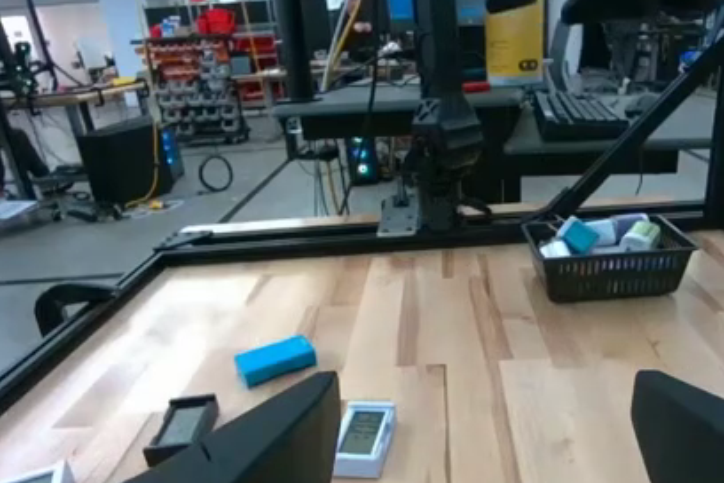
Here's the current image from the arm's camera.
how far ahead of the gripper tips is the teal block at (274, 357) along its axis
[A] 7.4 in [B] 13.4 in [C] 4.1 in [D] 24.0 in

[B] 13.4 in

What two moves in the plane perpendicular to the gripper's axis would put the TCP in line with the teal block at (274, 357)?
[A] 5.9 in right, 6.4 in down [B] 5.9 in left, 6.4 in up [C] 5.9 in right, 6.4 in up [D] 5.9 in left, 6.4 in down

[D] 5.9 in left, 6.4 in down

